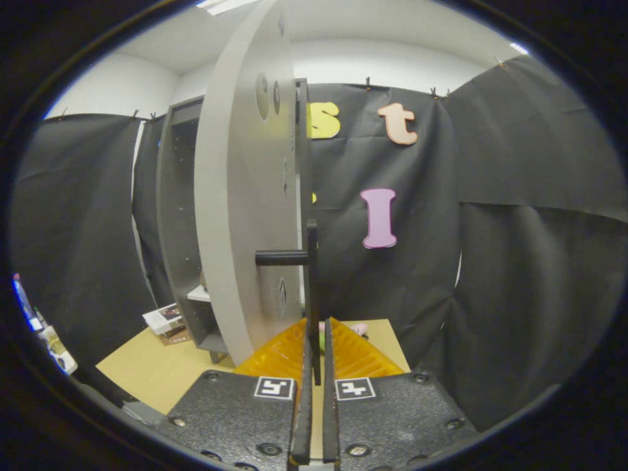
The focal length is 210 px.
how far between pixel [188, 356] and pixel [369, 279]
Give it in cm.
About 88.7cm.

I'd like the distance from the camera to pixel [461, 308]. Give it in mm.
Its depth is about 754mm.

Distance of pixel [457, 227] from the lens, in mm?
Somewhere near 804mm.

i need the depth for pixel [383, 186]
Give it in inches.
It's roughly 34.0in from the lens.

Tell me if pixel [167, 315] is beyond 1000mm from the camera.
no

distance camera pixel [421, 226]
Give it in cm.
Approximately 84.9cm.

